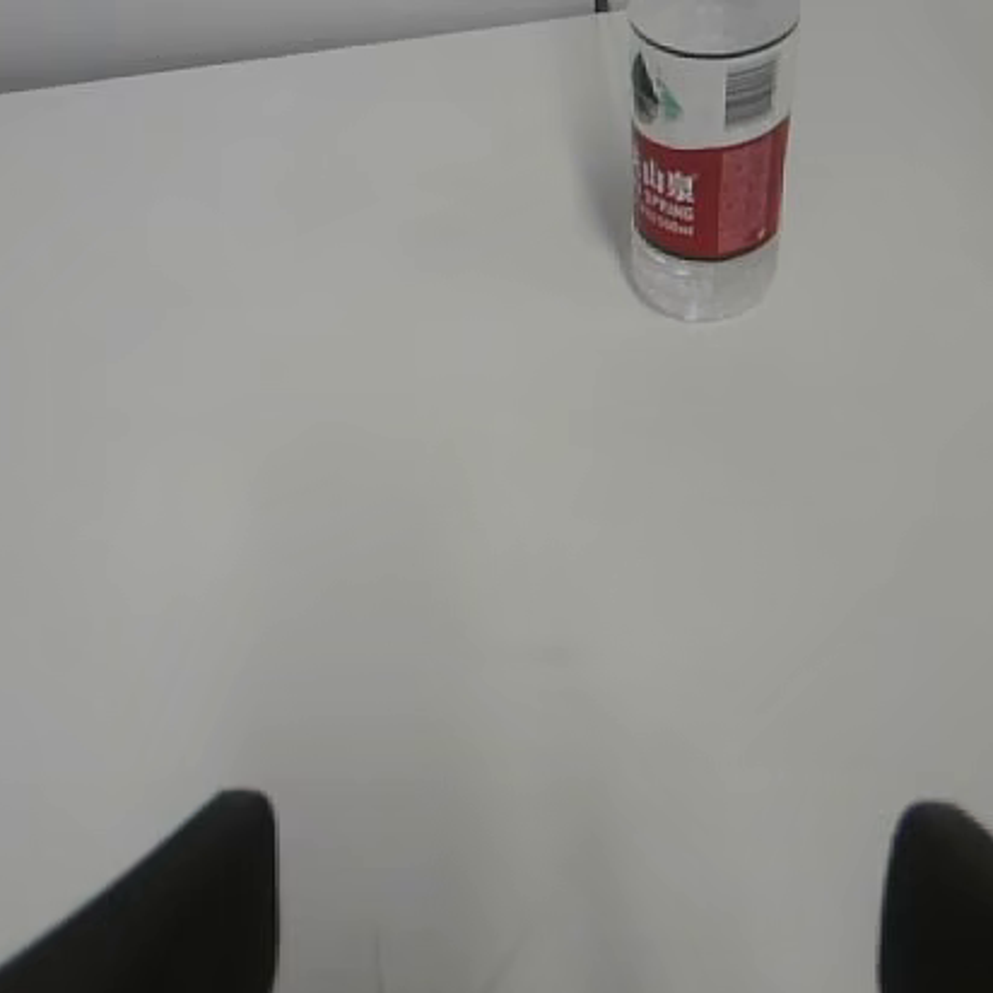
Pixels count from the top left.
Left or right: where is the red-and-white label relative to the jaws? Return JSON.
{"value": "right"}
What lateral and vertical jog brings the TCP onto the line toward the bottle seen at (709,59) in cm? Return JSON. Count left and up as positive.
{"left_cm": -4, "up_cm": 8}
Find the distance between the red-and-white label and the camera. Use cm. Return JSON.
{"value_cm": 42}
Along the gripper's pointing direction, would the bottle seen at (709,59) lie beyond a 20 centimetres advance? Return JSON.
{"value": true}
